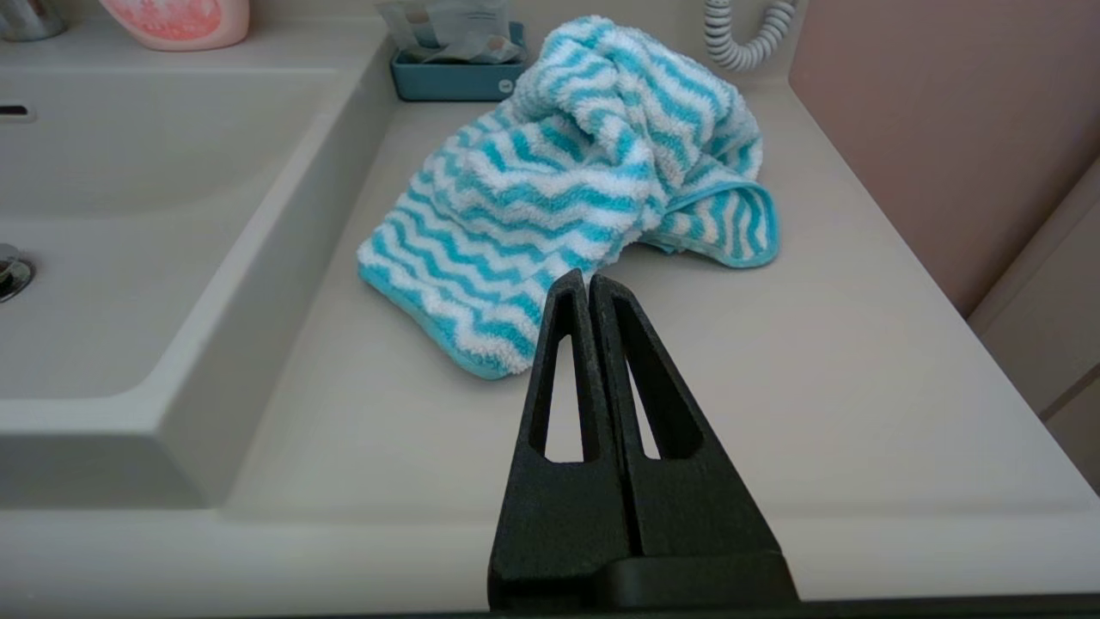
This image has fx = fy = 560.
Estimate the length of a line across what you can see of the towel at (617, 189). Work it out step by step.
True size: about 20.7 cm
Endpoints: (452, 357), (724, 81)
Size in pixels = sqrt((724 - 452)^2 + (357 - 81)^2) = 388 px
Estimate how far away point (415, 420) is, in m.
0.26
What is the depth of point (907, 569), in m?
0.21
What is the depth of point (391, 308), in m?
0.31
